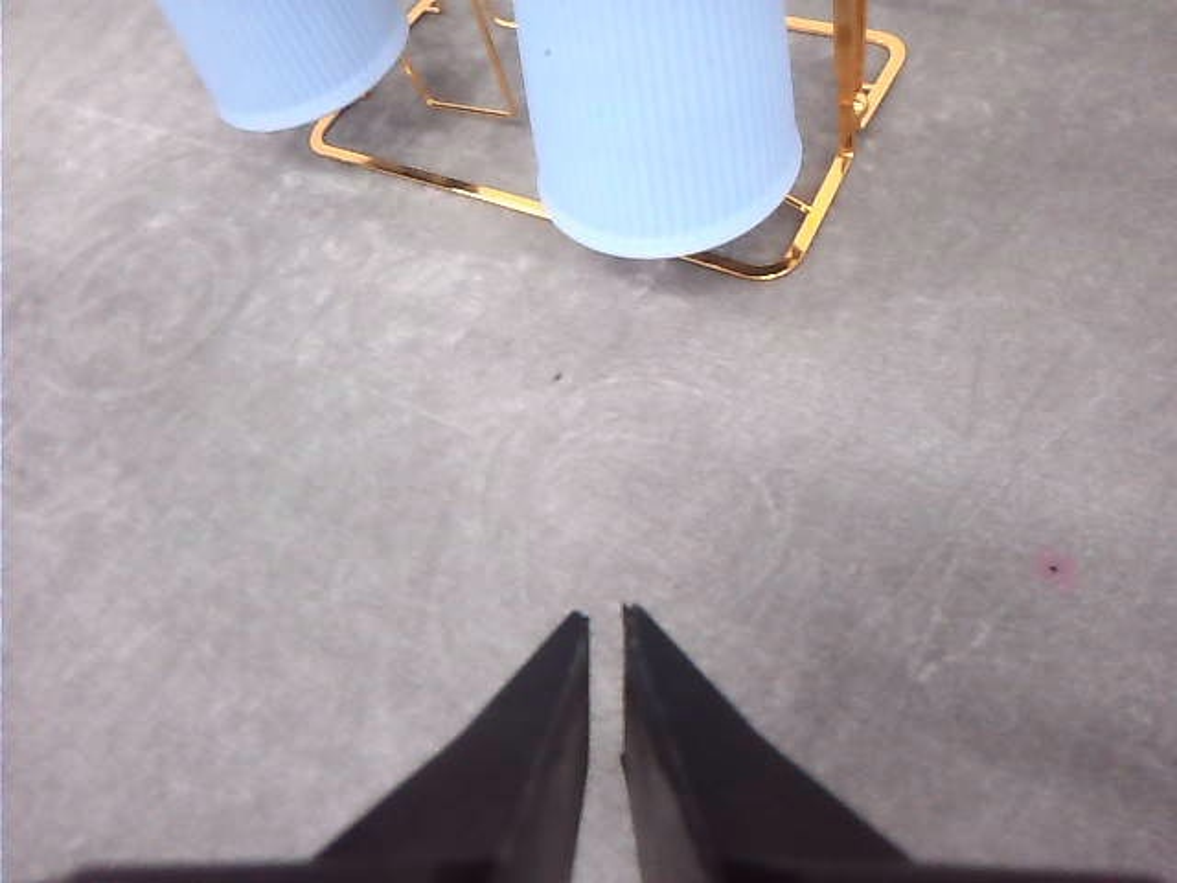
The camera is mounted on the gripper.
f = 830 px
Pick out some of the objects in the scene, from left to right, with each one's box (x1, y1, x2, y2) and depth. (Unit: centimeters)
- light blue cup: [158, 0, 408, 131]; 29.4 cm
- gold wire rack: [309, 0, 907, 281]; 28.6 cm
- light blue cup: [515, 0, 802, 258]; 21.7 cm

